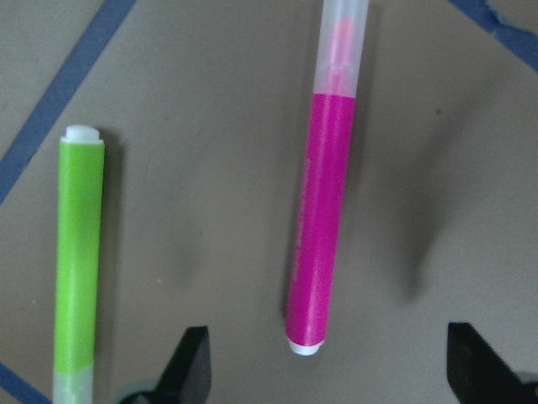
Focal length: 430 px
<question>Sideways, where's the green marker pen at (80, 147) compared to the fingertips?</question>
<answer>3.5 inches to the left</answer>
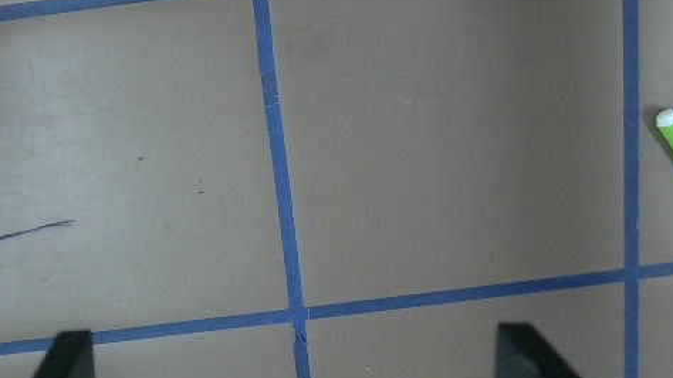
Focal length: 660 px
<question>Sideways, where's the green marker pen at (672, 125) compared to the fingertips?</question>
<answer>10.6 inches to the right</answer>
